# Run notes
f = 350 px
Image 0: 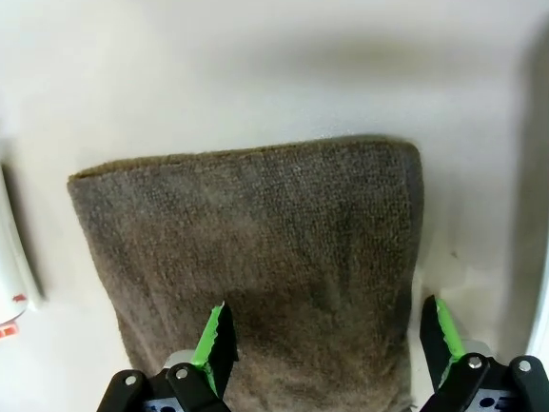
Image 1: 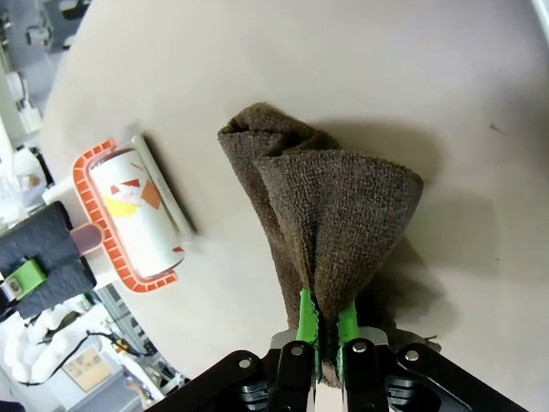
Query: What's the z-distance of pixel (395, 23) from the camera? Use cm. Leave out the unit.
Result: 12.2
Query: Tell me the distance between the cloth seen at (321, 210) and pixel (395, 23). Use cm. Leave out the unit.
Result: 8.3
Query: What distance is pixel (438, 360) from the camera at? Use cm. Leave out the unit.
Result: 8.7
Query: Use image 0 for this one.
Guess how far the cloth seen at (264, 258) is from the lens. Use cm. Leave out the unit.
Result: 14.0
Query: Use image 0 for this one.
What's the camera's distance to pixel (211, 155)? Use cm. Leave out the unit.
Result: 13.7
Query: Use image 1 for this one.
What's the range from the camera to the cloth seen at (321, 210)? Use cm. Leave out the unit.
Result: 12.9
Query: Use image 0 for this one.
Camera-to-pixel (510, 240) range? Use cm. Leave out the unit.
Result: 12.2
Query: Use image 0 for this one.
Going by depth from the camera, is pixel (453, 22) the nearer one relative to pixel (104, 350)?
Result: Yes
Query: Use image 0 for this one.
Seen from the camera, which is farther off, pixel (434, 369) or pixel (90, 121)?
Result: pixel (90, 121)
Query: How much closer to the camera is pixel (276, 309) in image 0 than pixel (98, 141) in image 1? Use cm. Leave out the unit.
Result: 21.6
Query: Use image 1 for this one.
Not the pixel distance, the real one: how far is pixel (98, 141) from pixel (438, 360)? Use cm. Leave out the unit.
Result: 39.1
